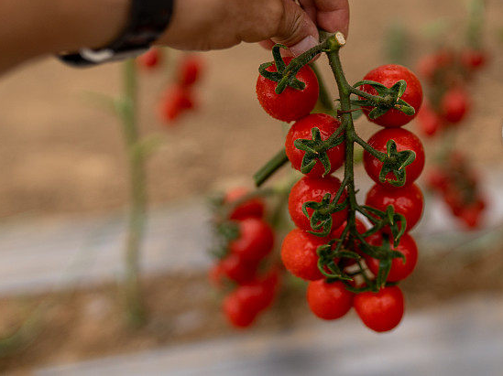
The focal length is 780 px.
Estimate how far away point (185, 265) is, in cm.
103.9
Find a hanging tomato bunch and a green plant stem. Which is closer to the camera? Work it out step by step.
Hanging tomato bunch: at (330, 203), depth ≈ 38.8 cm
Green plant stem: at (135, 195), depth ≈ 86.7 cm
Comparison: 38.8 < 86.7
Closer to the camera: hanging tomato bunch
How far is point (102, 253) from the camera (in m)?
1.086
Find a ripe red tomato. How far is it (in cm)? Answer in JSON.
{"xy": [289, 96], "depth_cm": 39.8}
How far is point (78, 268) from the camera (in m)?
1.065
